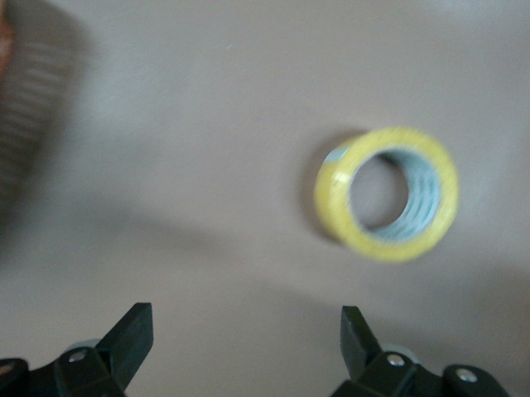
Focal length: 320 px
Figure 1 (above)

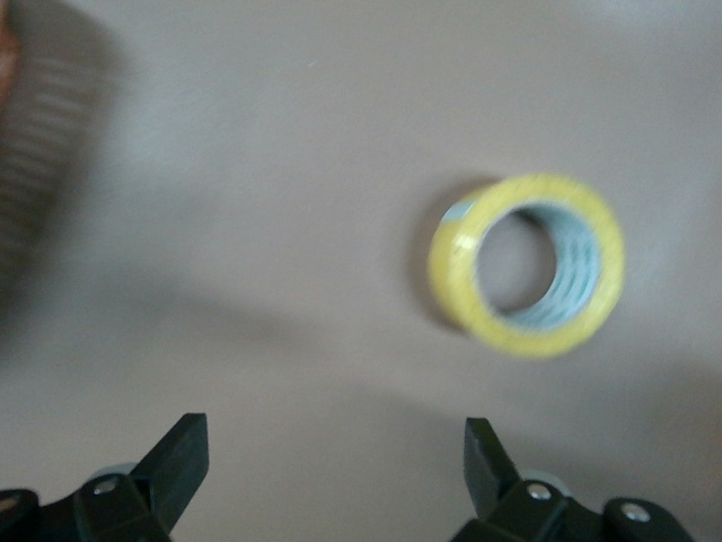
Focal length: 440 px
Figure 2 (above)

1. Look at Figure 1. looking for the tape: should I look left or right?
right
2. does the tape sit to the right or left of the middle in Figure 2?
right
